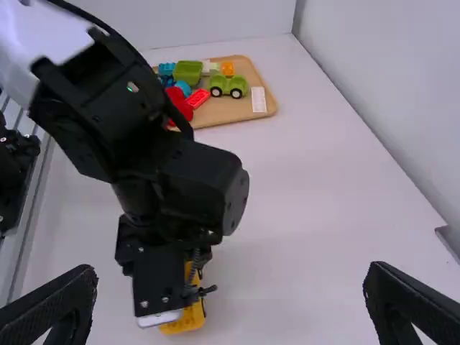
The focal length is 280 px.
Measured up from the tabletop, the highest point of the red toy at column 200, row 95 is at 19mm.
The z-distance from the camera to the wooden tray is 642mm.
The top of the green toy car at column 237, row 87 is 32mm above the tabletop.
